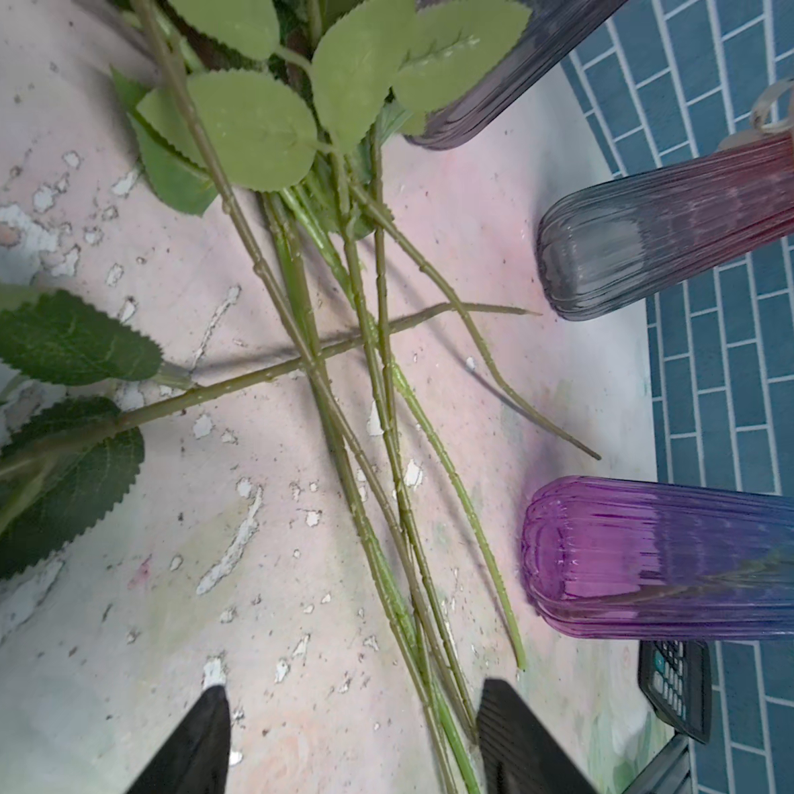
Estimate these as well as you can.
Seen from the camera, does the stem at pixel (373, 208) appear farther or closer than the vase at pixel (647, 561)? Closer.
Compared with the vase at pixel (647, 561), is the stem at pixel (373, 208) further right or left in the photo? Left.
As the frame is displayed, does the stem at pixel (373, 208) sit down or up from the vase at pixel (647, 561)? Up.
